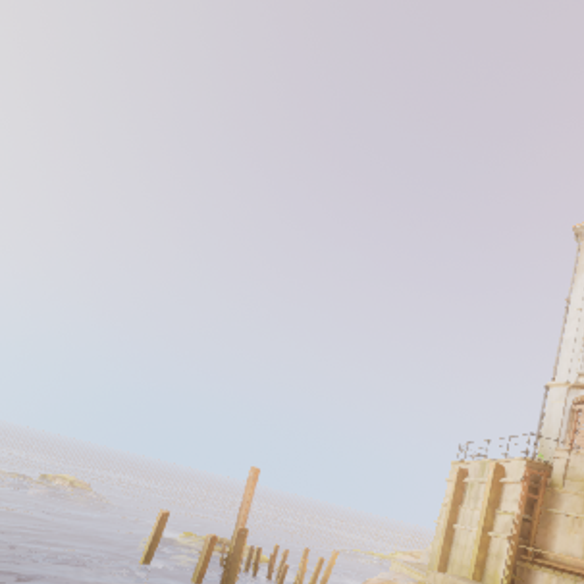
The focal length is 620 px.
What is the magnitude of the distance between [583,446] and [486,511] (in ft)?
22.5

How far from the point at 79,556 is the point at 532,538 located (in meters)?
20.7

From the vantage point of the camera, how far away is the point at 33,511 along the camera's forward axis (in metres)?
39.6

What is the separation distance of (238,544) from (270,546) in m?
35.1

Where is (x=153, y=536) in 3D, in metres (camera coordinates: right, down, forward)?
(-6.03, 10.75, 25.51)

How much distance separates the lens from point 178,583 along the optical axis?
27.3 m

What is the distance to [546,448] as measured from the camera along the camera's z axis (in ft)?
92.5

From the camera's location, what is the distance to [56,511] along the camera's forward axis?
139 ft

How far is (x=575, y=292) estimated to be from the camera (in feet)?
101

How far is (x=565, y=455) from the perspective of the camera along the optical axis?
72.7 ft

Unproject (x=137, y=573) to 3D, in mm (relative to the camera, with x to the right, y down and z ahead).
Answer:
(-6695, 12303, 25215)

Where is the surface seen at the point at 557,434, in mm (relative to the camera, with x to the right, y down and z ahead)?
(12596, 6889, 27998)

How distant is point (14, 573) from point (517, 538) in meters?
18.8

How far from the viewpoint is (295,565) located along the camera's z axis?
147 ft

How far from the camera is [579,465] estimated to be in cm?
2175

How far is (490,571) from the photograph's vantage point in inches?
875
